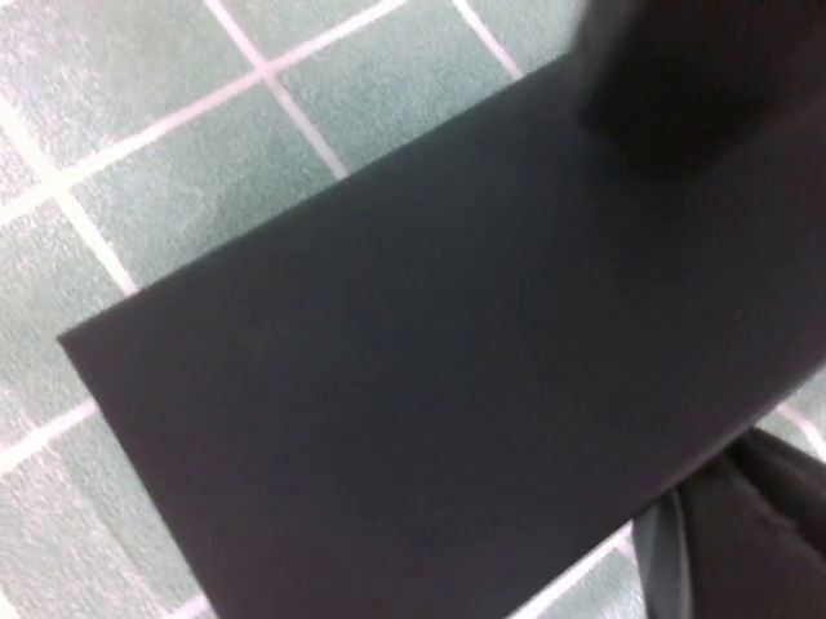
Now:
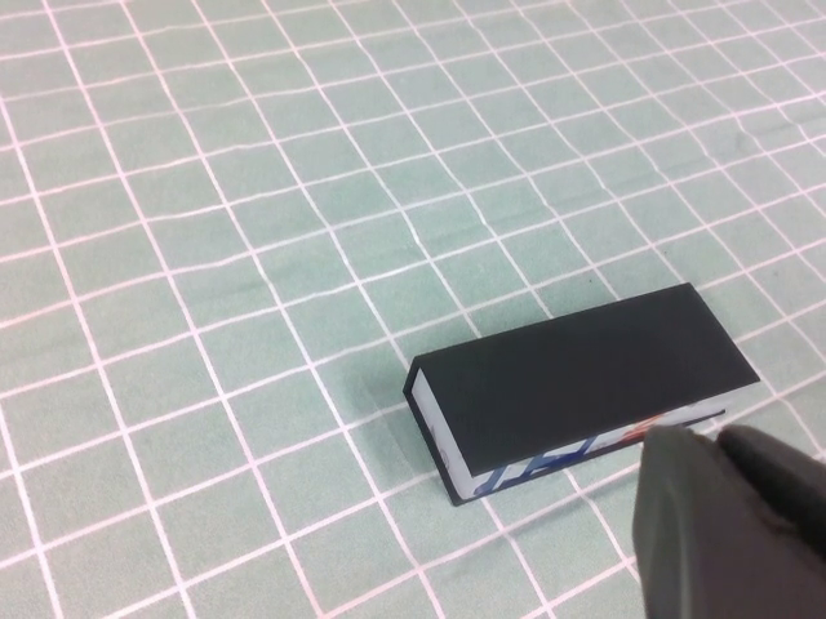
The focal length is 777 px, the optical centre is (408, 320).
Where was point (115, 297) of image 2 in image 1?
out of view
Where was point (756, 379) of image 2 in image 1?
out of view
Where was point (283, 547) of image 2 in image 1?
out of view
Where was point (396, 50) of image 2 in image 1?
out of view
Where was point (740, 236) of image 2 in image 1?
out of view
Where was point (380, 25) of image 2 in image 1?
out of view
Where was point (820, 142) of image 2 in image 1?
out of view
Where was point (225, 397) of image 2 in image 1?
out of view
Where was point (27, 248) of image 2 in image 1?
out of view
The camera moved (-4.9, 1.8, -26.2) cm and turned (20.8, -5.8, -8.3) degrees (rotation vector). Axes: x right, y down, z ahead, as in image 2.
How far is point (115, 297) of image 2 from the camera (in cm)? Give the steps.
Same point in image 1: out of view, so can't triangulate
Depth by eye ≈ 41.0 cm
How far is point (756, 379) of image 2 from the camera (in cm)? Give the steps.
Same point in image 1: out of view, so can't triangulate
Depth by eye ≈ 39.6 cm
